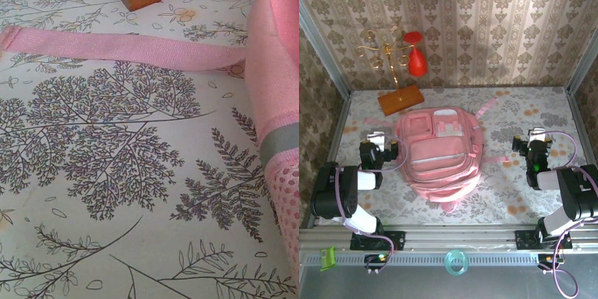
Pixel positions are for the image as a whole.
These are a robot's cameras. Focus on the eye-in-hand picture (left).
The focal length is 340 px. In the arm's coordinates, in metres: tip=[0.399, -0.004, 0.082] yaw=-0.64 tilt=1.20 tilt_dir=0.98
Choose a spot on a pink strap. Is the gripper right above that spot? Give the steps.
Pink strap: at (123, 49)
Going straight down, the gripper lands at: (170, 286)
Offset right in the picture: about -0.022 m
Offset up in the picture: about 0.148 m
Picture right, in the arm's axes = (cos(yaw), sin(yaw)) = (cos(-0.64), sin(-0.64)) = (0.802, -0.597)
Picture up, in the arm's axes = (-sin(yaw), cos(yaw)) = (0.597, 0.802)
Move = offset right * picture right + offset up * picture up = -0.022 * (0.802, -0.597) + 0.148 * (0.597, 0.802) = (0.071, 0.132) m
New position = tip + move = (0.399, -0.004) + (0.071, 0.132) = (0.470, 0.128) m
Distance to move = sqrt(0.071^2 + 0.132^2) = 0.150 m
Lined up (within 0.02 m)? 0.150 >= 0.02, so no
